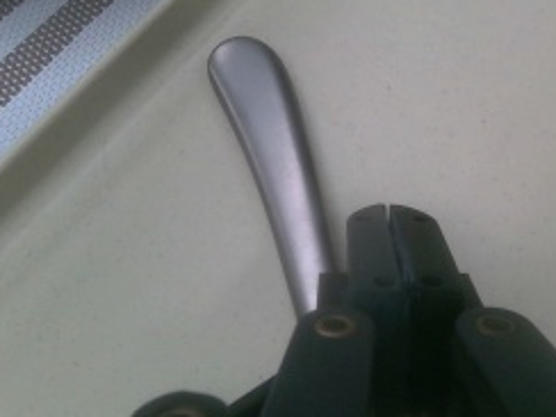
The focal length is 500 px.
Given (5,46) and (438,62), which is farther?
(5,46)

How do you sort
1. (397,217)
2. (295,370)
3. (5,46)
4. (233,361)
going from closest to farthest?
(295,370) → (397,217) → (233,361) → (5,46)

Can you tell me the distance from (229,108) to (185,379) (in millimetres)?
66

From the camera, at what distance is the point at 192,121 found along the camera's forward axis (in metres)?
0.13

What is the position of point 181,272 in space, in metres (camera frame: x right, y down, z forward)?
(-0.022, 0.015, 0.120)

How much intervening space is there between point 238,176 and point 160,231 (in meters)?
0.02

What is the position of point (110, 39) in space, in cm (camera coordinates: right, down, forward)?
(-4.6, -4.7, 14.6)

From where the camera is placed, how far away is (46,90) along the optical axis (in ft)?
0.47

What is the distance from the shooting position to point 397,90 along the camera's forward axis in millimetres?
124

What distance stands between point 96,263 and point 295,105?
0.201ft

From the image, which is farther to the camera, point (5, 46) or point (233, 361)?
point (5, 46)

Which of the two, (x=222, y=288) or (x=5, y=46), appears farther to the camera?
(x=5, y=46)

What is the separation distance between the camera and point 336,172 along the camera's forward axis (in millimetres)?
121

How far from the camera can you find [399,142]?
0.12 m

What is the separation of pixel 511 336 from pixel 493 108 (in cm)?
7.3

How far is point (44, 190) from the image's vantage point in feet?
0.42

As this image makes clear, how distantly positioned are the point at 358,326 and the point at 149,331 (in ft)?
0.21

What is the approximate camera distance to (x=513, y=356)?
0.196ft

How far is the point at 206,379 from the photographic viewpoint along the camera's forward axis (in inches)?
4.42

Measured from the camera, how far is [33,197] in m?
0.13

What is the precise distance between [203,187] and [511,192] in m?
0.07

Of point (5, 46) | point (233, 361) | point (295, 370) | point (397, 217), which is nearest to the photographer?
point (295, 370)

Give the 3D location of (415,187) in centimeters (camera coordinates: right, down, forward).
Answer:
(3.3, -0.5, 11.7)
